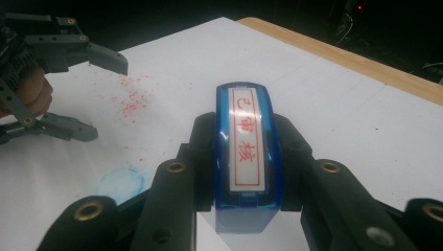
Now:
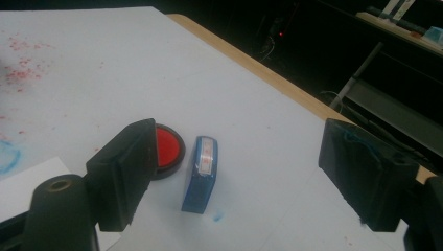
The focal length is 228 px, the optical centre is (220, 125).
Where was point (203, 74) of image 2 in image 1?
[287, 78]
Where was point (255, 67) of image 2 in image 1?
[343, 57]
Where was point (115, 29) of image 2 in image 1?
[195, 48]
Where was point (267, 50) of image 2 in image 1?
[345, 30]
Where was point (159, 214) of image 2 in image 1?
[272, 238]
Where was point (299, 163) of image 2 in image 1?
[430, 172]
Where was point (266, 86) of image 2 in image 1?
[363, 78]
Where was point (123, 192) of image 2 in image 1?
on the gripper
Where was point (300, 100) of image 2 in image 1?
[410, 88]
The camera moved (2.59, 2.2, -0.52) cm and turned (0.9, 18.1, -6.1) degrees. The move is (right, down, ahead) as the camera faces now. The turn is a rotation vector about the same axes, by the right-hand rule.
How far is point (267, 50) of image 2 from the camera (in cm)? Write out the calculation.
Same point in image 1: (345, 30)
Lens distortion: small
With the camera's turn undone = (345, 30) rotated by (-0.9, -18.1, 6.1) degrees = (270, 53)
Disparity in x = 270 − 267 = 3 px, too small to triangulate
Depth ≈ 183.9 cm
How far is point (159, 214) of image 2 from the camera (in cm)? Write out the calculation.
Same point in image 1: (272, 238)
Lens distortion: small
With the camera's turn undone = (272, 238) rotated by (-0.9, -18.1, 6.1) degrees = (187, 242)
Disparity in x = 187 − 159 = 28 px
Pixels from centre = 187 − 220 = -33 px
Depth = (focal length × move right − pixels from centre × move ahead) / disparity = (228 × 2.59 − (-33) × (-0.52)) / 28 = (590.52 − 17.16) / 28 = 573.36 / 28 = 20.5 cm
